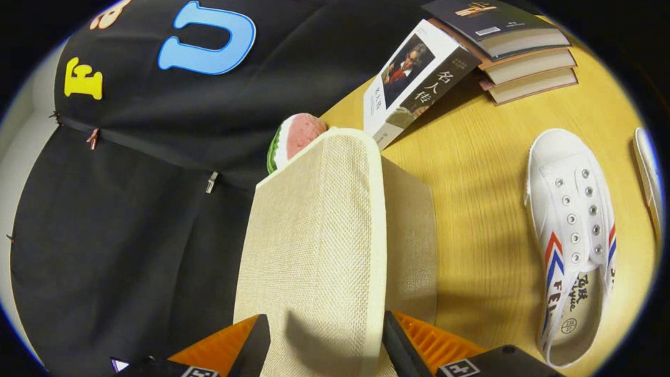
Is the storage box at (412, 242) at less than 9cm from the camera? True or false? false
